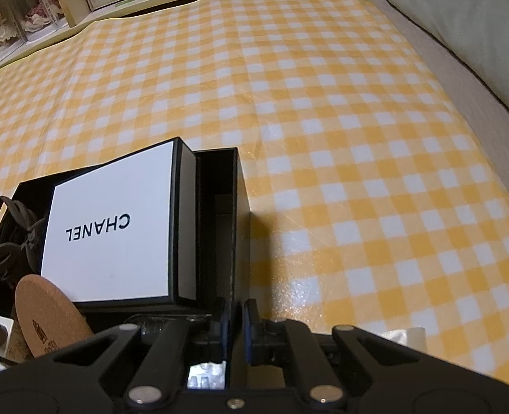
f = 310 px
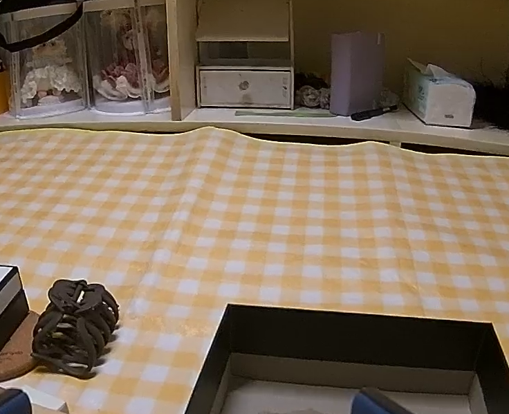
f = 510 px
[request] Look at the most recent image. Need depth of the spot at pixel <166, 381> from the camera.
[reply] roughly 36.6 cm
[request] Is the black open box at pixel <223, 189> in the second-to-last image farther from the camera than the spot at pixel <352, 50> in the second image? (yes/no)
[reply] no
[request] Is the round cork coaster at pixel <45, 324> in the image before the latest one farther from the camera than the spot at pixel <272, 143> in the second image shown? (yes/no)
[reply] no
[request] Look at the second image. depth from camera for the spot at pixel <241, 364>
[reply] roughly 36.0 cm
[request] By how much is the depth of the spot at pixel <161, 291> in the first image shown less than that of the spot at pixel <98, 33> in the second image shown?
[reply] 72.8 cm
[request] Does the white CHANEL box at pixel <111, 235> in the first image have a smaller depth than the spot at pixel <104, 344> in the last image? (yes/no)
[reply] yes
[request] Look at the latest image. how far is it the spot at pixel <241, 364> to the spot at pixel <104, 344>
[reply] roughly 11.2 cm
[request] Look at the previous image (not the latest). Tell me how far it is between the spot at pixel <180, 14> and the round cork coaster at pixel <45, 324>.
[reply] roughly 52.3 cm
